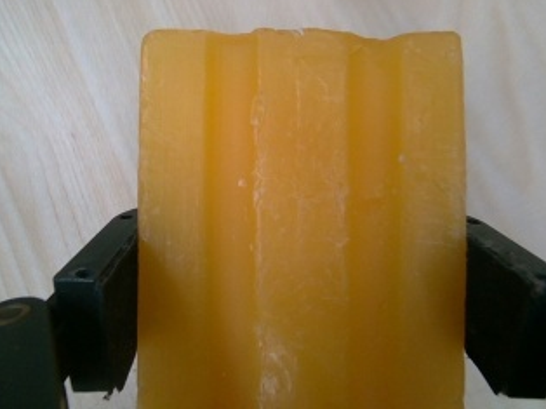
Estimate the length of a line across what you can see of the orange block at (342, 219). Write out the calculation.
Actual span ≈ 6.7 cm
Endpoints: (138, 219), (465, 219)
Span in pixels = 465 − 138 = 327 px
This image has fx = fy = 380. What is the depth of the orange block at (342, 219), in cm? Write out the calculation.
Distance = focal length × actual span ÷ span in pixels = 380 × 6.7 ÷ 327 = 7.8 cm
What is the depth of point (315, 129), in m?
0.08
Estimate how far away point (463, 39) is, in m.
0.14
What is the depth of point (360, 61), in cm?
7.8
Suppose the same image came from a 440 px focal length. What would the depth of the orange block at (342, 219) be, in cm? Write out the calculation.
Distance = focal length × actual span ÷ span in pixels = 440 × 6.7 ÷ 327 = 9.0 cm
